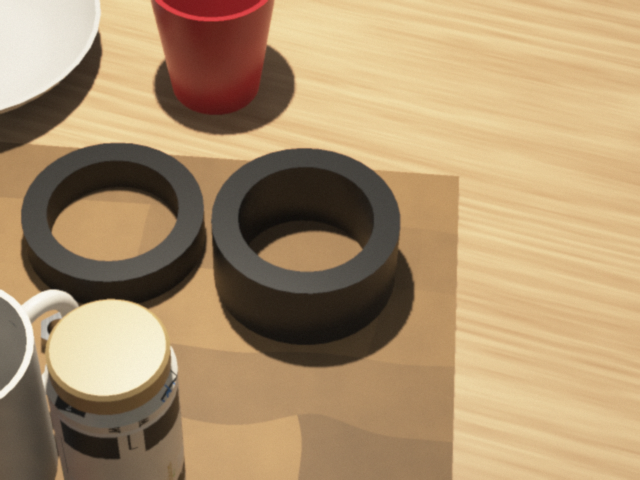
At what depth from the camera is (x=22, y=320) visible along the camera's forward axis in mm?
719

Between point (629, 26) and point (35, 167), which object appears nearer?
point (35, 167)

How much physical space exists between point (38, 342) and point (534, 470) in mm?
281

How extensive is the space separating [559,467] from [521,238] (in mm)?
156

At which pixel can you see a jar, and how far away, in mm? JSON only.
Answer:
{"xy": [114, 394], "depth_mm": 675}

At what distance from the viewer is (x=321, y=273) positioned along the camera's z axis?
0.82m

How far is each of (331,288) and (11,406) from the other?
0.630ft

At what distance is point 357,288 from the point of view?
81.9 centimetres

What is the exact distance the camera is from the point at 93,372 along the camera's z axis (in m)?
0.68

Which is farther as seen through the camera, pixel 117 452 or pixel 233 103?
pixel 233 103

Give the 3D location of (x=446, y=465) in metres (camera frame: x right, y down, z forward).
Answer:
(0.067, 0.119, 0.800)

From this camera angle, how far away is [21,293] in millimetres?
864

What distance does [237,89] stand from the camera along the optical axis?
3.086ft

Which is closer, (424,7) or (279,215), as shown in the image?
(279,215)

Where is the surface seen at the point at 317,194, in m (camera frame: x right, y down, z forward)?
(-0.001, -0.027, 0.884)

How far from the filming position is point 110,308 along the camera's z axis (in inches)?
27.73

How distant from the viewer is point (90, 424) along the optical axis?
0.69 metres

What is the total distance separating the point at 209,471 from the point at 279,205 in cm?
17.3
